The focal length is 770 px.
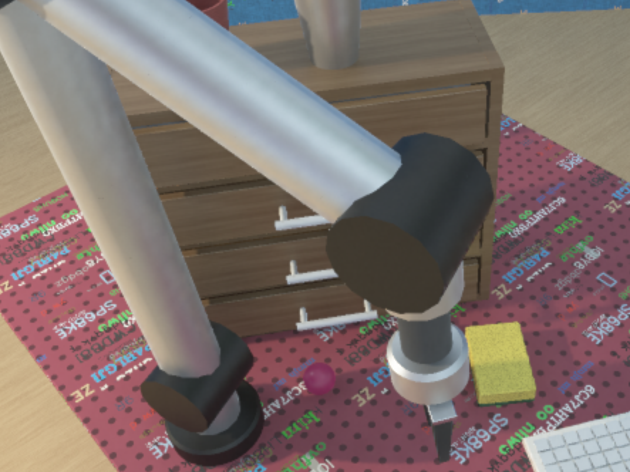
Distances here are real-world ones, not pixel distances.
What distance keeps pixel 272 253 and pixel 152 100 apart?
239 millimetres

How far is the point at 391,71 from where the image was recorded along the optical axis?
85.8 centimetres

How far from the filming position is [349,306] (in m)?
1.065

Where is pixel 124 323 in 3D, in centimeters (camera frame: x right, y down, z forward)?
(-27.5, 12.8, 115.4)

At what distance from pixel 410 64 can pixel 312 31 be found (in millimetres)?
114

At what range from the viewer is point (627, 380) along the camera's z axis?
0.969 meters

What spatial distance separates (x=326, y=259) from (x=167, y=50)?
19.55 inches

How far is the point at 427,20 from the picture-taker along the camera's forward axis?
3.058ft

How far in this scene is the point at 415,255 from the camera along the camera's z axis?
50.7cm

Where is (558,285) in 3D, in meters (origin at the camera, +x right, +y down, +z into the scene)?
(0.360, 0.072, 1.105)

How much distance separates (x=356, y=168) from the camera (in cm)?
53.2

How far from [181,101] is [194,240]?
0.421 m

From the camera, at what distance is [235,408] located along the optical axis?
95.6 centimetres

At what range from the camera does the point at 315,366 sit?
1001 mm
